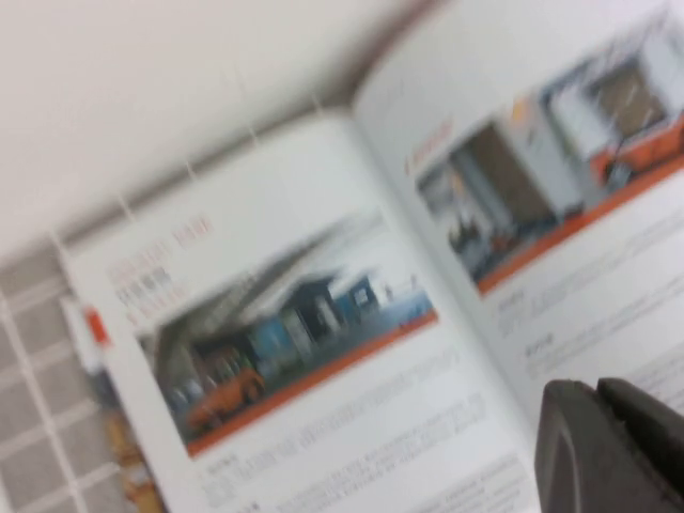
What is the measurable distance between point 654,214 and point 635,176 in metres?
0.023

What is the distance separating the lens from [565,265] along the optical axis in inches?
14.25

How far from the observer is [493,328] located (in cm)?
38.8

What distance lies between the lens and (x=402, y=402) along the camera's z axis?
374 mm

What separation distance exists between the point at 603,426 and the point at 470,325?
1.018 feet

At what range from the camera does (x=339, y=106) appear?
44.5cm

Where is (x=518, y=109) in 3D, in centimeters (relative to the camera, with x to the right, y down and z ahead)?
(10.5, -9.1, 37.7)

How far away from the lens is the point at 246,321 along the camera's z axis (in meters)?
0.393

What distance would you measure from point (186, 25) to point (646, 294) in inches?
10.89

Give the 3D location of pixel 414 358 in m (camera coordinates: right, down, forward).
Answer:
(0.045, 0.055, 0.381)

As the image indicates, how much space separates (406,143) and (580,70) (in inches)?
4.27

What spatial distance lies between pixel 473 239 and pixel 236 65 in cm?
17.2

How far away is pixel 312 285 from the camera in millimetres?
393

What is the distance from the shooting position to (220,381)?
38.9cm

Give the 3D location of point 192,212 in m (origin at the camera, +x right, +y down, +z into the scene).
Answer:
(-0.092, -0.034, 0.411)

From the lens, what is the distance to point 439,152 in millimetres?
395

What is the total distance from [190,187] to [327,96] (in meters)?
0.114

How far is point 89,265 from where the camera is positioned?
417 millimetres
